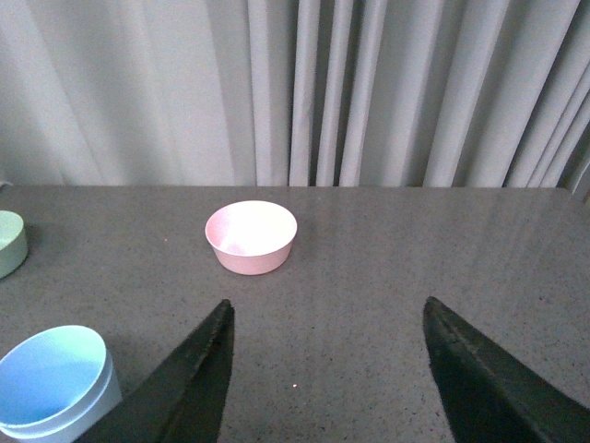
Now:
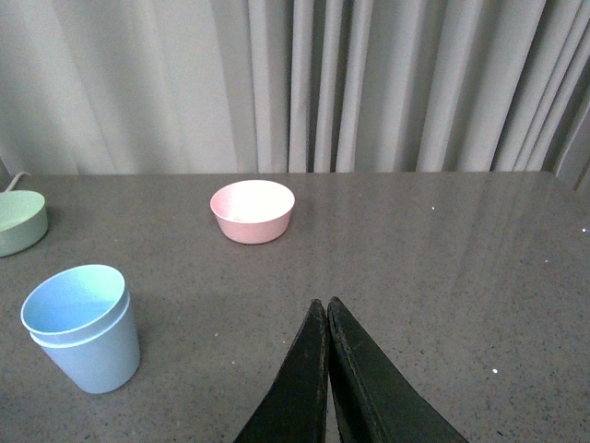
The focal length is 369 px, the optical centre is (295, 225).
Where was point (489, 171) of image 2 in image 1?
[502, 186]
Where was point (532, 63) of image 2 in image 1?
[556, 75]
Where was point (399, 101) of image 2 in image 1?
[410, 113]
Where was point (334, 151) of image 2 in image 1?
[338, 163]
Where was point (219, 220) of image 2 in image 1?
[215, 249]
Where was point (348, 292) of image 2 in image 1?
[355, 336]
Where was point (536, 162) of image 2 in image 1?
[552, 178]
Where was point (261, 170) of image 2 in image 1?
[260, 182]
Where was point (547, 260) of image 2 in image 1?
[568, 298]
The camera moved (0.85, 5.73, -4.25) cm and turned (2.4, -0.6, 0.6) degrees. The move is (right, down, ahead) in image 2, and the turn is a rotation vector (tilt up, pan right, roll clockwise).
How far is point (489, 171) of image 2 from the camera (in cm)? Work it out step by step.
Same point in image 1: (502, 186)
Lens distortion: small
Without the rotation = (502, 186) rotated by (-2.4, 0.6, -0.6) degrees = (506, 199)
Parallax in y = 199 - 171 = 28 px
Pixels from centre = 199 - 225 = -26 px
Depth = (focal length * move down - pixels from centre * move ahead) / parallax = (369 * 5.73 - (-26) * (-4.25)) / 28 = (2114.37 - 110.5) / 28 = 2003.87 / 28 = 71.6 cm
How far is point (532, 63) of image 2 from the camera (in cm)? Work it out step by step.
Same point in image 1: (556, 75)
Lens distortion: small
Without the rotation = (556, 75) rotated by (-2.4, 0.6, -0.6) degrees = (556, 89)
Parallax in y = 89 - 63 = 26 px
Pixels from centre = 89 - 225 = -136 px
Depth = (focal length * move down - pixels from centre * move ahead) / parallax = (369 * 5.73 - (-136) * (-4.25)) / 26 = (2114.37 - 578) / 26 = 1536.37 / 26 = 59.1 cm
